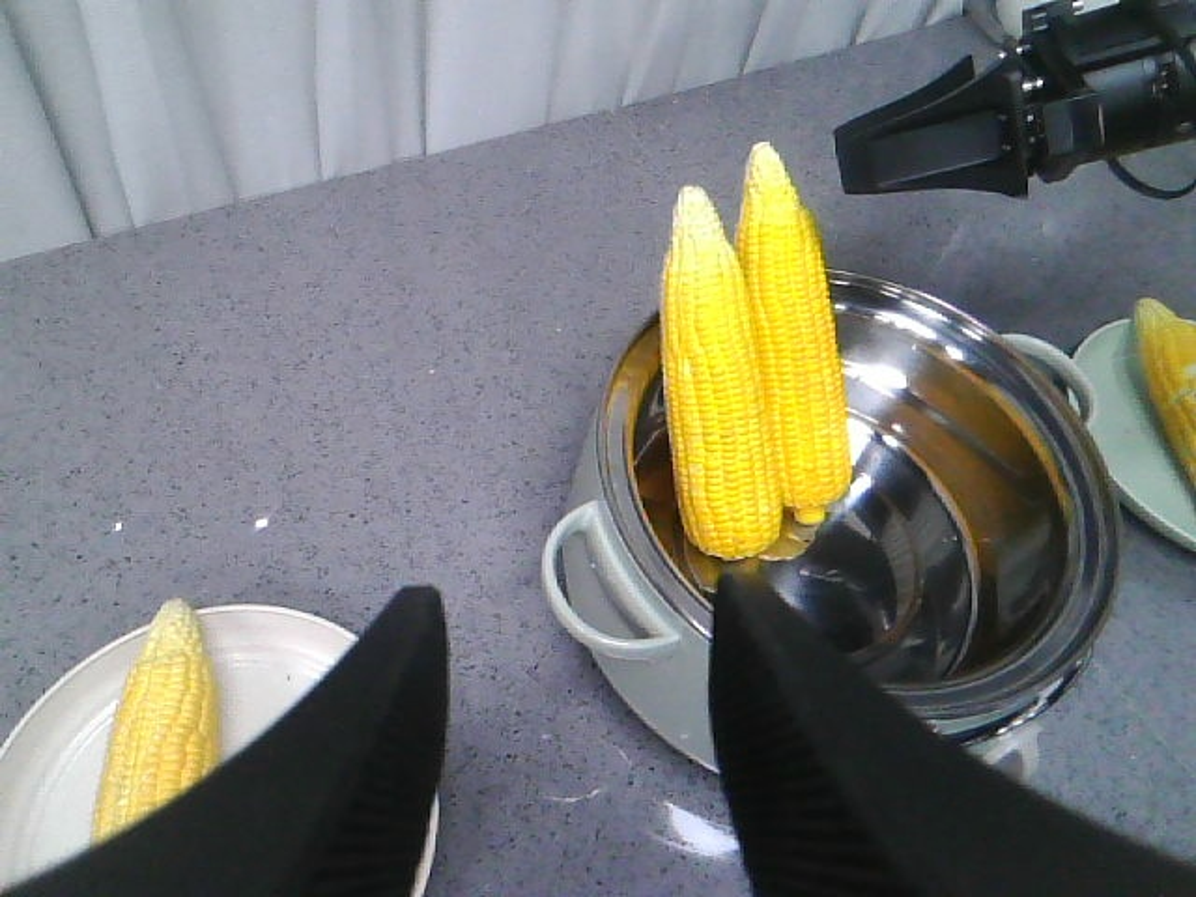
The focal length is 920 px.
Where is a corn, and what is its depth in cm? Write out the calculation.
Position in the image: (163, 746)
Opposite edges: (117, 714), (217, 736)
Apparent size = sqrt((217 - 117)**2 + (736 - 714)**2) = 102 px
Actual size ~ 4.1 cm
Depth = focal length * actual size / apparent size = 920 * 4.1 / 102 = 37.0 cm
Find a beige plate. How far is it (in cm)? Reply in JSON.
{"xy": [271, 653], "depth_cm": 45.3}
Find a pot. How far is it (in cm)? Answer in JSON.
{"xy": [961, 569], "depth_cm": 45.8}
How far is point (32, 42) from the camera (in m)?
0.510
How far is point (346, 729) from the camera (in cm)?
8.1
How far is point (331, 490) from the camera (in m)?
0.519
